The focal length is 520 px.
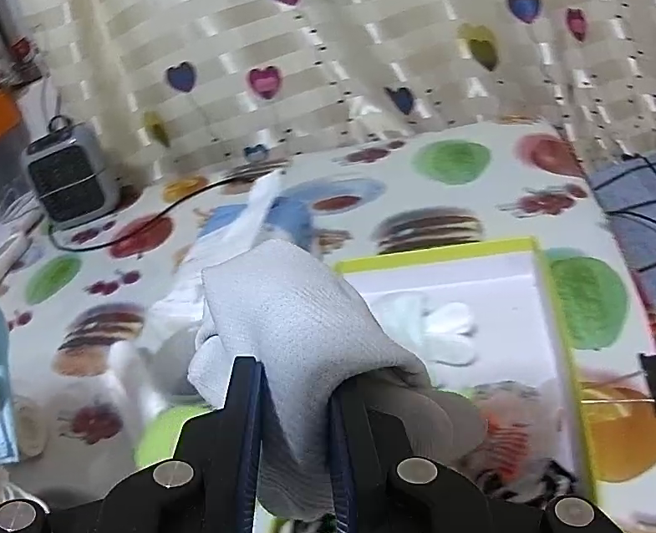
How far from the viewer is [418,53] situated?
67.3cm

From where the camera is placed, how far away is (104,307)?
0.481 metres

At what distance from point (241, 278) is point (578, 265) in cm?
31.0

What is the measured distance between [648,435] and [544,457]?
8.1cm

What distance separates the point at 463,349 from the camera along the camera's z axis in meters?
0.292

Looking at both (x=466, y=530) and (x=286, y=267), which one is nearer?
(x=466, y=530)

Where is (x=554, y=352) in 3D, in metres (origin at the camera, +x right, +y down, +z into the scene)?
(0.142, 0.055, 0.297)

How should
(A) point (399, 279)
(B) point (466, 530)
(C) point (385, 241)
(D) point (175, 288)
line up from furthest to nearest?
(C) point (385, 241) > (A) point (399, 279) > (D) point (175, 288) > (B) point (466, 530)

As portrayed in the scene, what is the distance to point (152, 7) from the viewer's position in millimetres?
644

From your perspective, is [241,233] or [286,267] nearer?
[286,267]

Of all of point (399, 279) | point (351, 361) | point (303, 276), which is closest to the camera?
point (351, 361)

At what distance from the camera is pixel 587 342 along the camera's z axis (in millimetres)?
306

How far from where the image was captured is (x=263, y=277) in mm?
134

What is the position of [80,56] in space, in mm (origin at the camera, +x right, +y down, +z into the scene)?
(-364, -312, 654)

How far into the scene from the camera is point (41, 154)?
23.61 inches

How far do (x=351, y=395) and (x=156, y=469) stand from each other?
0.140 feet

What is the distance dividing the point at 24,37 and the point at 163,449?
0.936m

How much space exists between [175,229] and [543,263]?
41.1 cm

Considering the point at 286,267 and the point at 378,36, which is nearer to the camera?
the point at 286,267

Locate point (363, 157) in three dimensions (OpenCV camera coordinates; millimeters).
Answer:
(44, -129, 604)

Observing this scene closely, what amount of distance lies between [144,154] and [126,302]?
0.395m

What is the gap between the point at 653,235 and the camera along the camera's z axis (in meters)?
0.593

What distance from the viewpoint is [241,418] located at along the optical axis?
0.313ft
